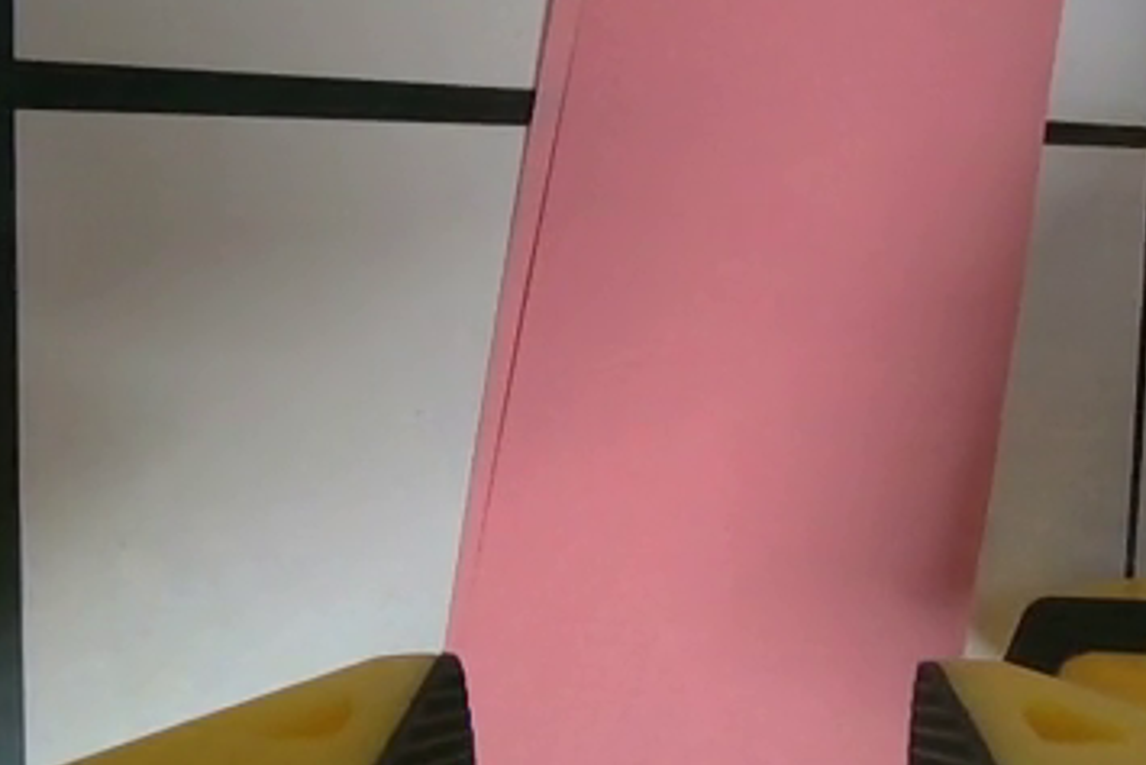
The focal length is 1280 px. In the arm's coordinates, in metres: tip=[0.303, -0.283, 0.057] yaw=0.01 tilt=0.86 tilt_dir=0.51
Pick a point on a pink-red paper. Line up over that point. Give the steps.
Pink-red paper: pixel (731, 482)
Going straight down, the gripper lands at: (348, 564)
Error right in the image ≈ 0.055 m
Error up in the image ≈ -0.002 m
Image right, in the arm's axes = (cos(yaw), sin(yaw)) = (cos(0.01), sin(0.01)) = (1.000, 0.010)
Image up, in the arm's axes = (-sin(yaw), cos(yaw)) = (-0.010, 1.000)
Move = error right * image right + error up * image up = 0.055 * (1.000, 0.010) + (-0.002) * (-0.010, 1.000) = (0.055, -0.001) m
Goal = tip + move = (0.303, -0.283) + (0.055, -0.001) = (0.358, -0.284) m
Distance to move = sqrt(0.055^2 + (-0.001)^2) = 0.055 m
Lined up to begin with (within 0.02 m)? 0.055 >= 0.02, so no
